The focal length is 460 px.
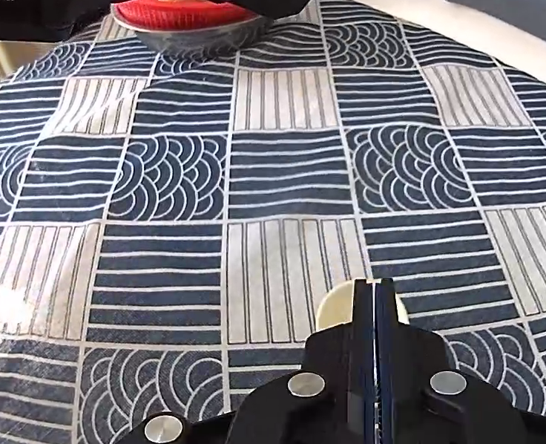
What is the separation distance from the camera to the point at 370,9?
403 mm

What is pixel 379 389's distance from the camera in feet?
0.272

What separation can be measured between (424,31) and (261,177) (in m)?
0.230

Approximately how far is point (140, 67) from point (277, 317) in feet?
0.822

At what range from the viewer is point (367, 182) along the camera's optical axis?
267 millimetres

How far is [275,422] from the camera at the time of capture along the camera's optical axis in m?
0.073

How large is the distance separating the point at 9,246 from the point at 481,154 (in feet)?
1.015

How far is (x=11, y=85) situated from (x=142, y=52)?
0.414ft

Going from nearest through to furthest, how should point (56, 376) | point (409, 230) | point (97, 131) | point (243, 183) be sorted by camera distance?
1. point (56, 376)
2. point (409, 230)
3. point (243, 183)
4. point (97, 131)

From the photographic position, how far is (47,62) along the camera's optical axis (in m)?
0.377

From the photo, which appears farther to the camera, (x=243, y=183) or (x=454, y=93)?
(x=454, y=93)

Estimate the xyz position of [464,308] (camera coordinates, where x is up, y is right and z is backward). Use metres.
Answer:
(-0.045, 0.093, -0.210)

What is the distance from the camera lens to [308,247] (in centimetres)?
24.0

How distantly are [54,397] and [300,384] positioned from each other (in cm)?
16.7

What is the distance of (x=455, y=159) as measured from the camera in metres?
0.274

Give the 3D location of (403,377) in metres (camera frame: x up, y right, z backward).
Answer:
(-0.031, 0.024, -0.083)

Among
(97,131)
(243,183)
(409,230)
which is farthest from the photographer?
(97,131)

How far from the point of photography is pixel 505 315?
0.205 m

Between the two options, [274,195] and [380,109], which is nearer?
[274,195]

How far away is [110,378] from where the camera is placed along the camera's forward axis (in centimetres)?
19.9

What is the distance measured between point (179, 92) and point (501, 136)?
237mm

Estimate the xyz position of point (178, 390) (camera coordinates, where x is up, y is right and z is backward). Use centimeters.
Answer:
(-7.6, -4.5, -19.5)
